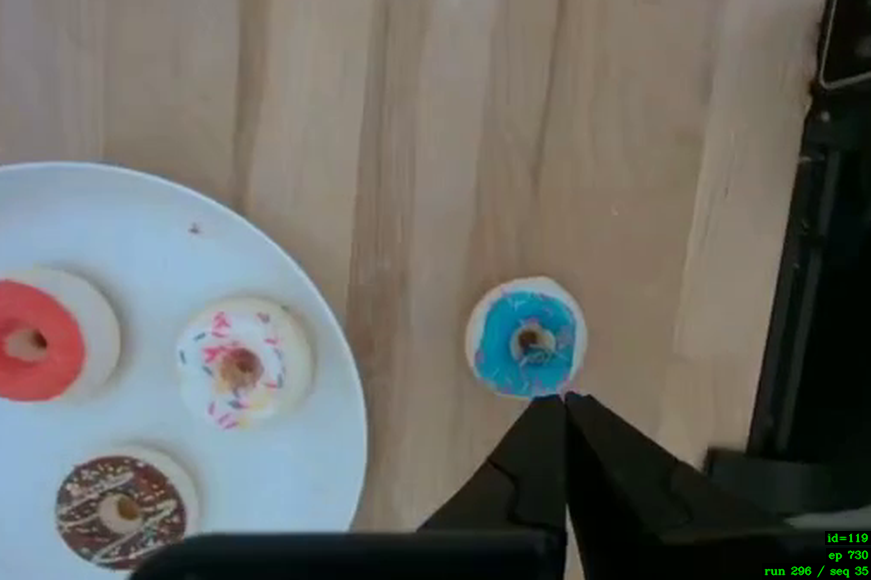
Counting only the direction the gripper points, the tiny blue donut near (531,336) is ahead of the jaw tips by 107 mm.
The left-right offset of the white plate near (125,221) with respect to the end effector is 150 mm left.
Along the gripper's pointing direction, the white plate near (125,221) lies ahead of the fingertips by 104 mm.
